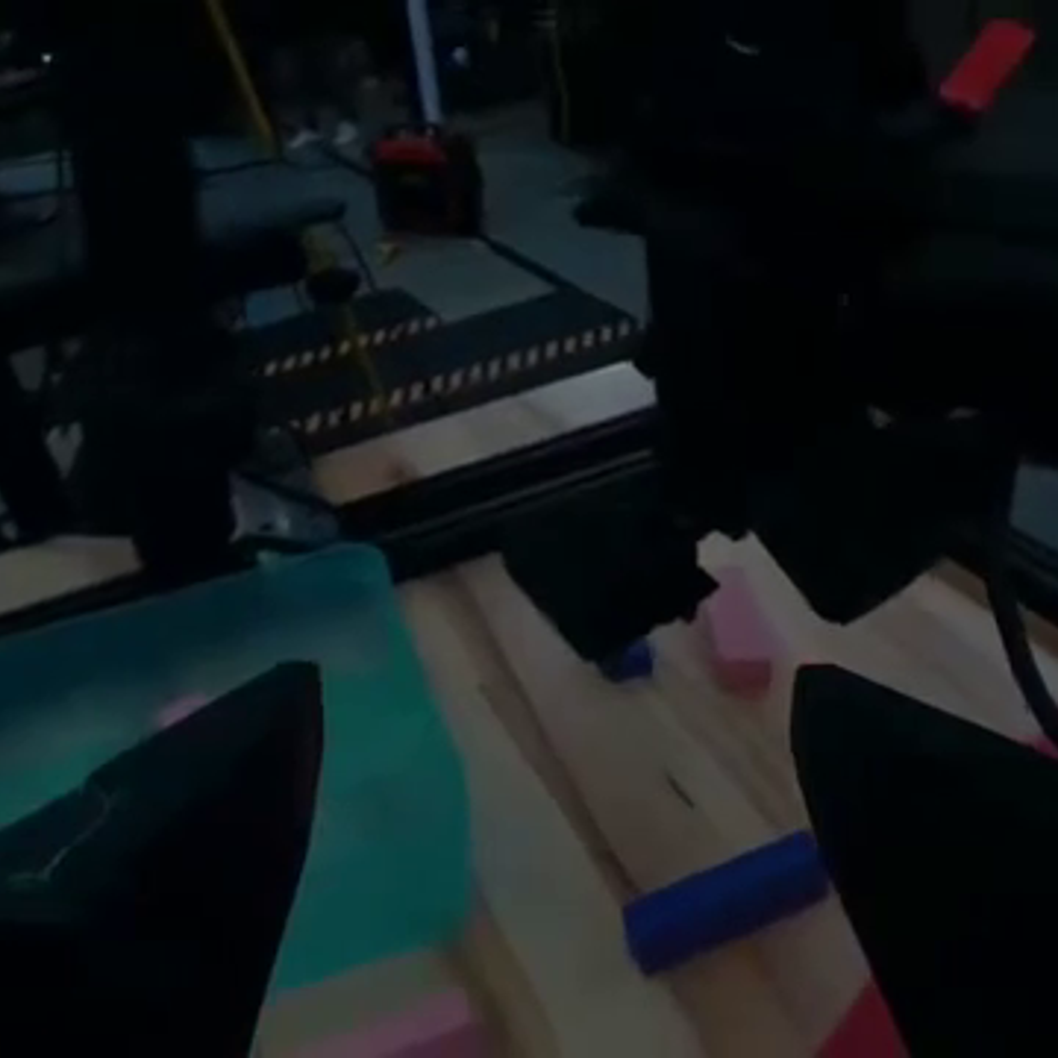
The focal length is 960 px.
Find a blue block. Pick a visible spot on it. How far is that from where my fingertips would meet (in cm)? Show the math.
Where the fingertips would meet: at (564, 697), depth ≈ 10.9 cm
Blue block: at (762, 886), depth ≈ 33.0 cm
Ahead = object depth - fingertip depth = 33.0 - 10.9 = 22.1 cm
Right of the fingertips ≈ 9.0 cm
Down from the fingertips ≈ 10.3 cm
Total distance = sqrt(ahead^2 + right^2 + down^2) = sqrt(22.1^2 + 9.0^2 + 10.3^2) = 26.0 cm
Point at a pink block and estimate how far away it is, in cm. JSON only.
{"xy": [742, 645], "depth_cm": 44.7}
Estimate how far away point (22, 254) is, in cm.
72.0
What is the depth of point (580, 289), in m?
3.19
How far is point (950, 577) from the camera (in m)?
0.48
